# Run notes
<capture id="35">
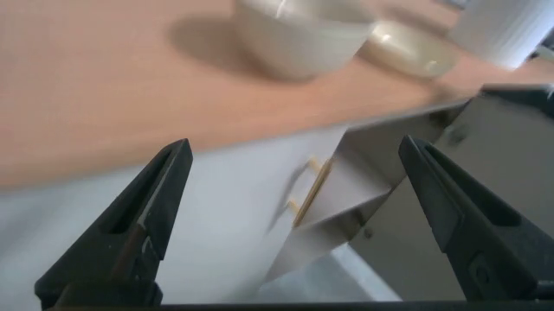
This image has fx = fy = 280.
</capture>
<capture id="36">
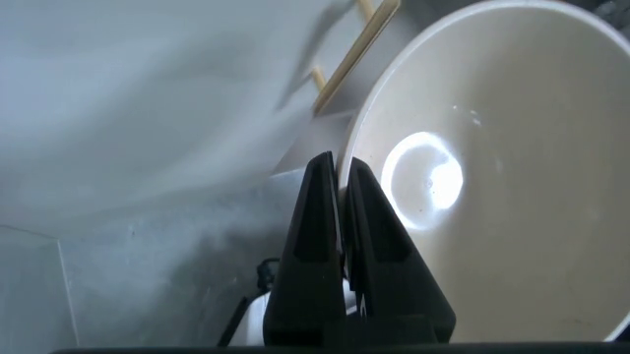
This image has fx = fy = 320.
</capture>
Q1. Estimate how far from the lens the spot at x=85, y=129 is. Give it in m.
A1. 0.208

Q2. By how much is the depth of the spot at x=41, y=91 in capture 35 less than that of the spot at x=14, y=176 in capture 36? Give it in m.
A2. 0.061

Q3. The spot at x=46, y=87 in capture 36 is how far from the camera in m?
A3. 0.157

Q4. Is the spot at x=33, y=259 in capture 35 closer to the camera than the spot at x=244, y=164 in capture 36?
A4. yes

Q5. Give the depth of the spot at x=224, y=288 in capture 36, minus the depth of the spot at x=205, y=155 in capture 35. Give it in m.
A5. 0.532

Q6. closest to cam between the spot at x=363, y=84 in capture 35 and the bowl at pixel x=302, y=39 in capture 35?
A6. bowl at pixel x=302, y=39 in capture 35

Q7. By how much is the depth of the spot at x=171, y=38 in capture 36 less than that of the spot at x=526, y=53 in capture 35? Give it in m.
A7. 0.359

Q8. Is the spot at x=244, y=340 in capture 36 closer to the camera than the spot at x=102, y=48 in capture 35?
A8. no

